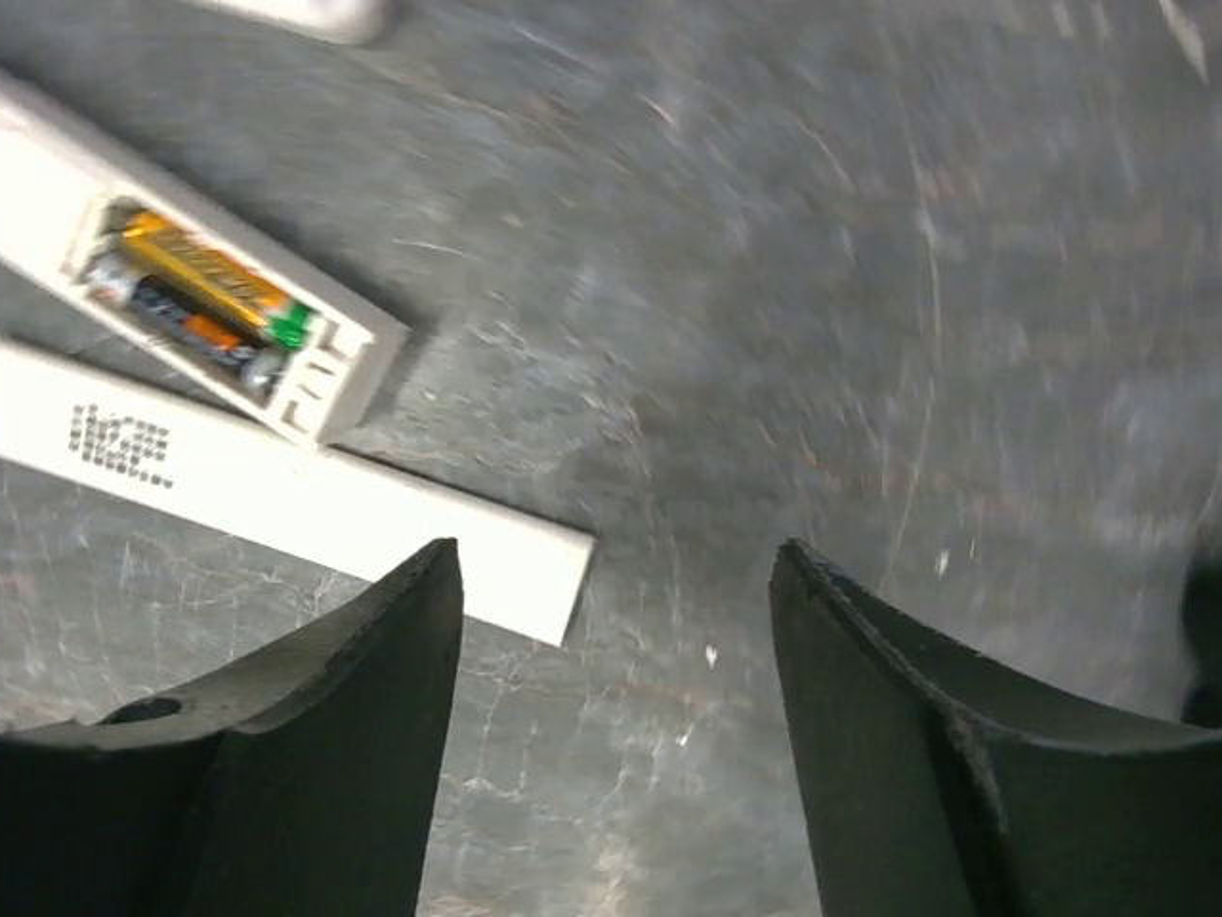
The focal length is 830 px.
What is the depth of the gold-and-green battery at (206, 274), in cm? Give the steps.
Real size ≈ 4.3 cm
Opposite edges: (123, 223), (304, 334)
Size in the image = √((304 - 123)² + (334 - 223)²) = 212 px
Distance from the camera = focal length · real size / size in the image = 830 · 4.3 / 212 = 16.8 cm
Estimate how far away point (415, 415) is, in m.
0.190
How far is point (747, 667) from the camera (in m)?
0.196
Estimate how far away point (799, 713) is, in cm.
12.3
